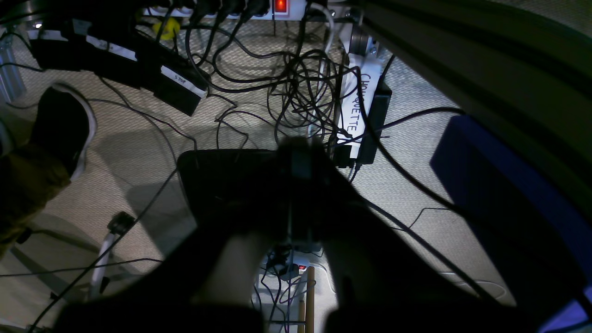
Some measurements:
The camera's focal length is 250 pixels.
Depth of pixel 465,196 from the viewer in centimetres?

14.8 centimeters.

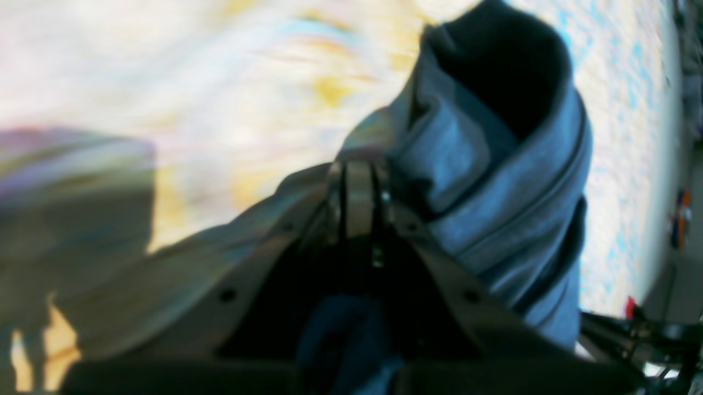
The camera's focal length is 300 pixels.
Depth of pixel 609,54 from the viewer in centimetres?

29.8 centimeters.

